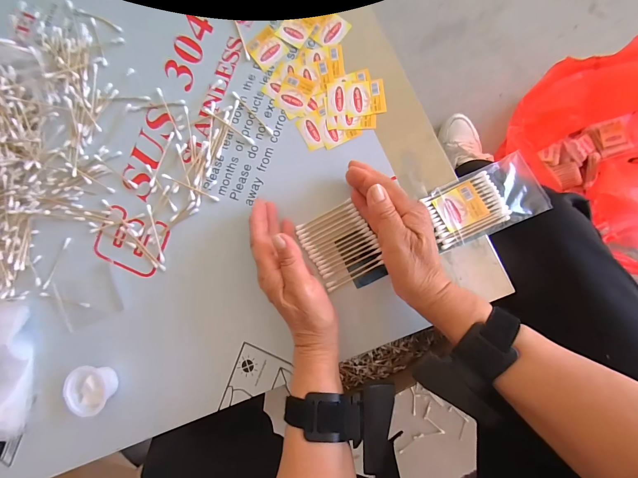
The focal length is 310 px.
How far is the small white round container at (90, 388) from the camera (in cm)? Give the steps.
Edge pixels: (62, 388), (118, 387)
Actual size ≈ 6.5 cm
Size in pixels = √((118 − 62)² + (388 − 387)²) = 56 px
Depth = focal length × actual size ÷ size in pixels = 310 × 6.5 ÷ 56 = 36.0 cm
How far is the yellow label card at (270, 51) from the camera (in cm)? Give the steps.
Edge pixels: (255, 62), (279, 38)
Actual size ≈ 4.2 cm
Size in pixels = √((279 − 255)² + (62 − 38)²) = 34 px
Depth = focal length × actual size ÷ size in pixels = 310 × 4.2 ÷ 34 = 38.3 cm
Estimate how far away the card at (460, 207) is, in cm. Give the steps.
Edge pixels: (441, 218), (480, 196)
Actual size ≈ 4.6 cm
Size in pixels = √((480 − 441)² + (218 − 196)²) = 45 px
Depth = focal length × actual size ÷ size in pixels = 310 × 4.6 ÷ 45 = 31.7 cm
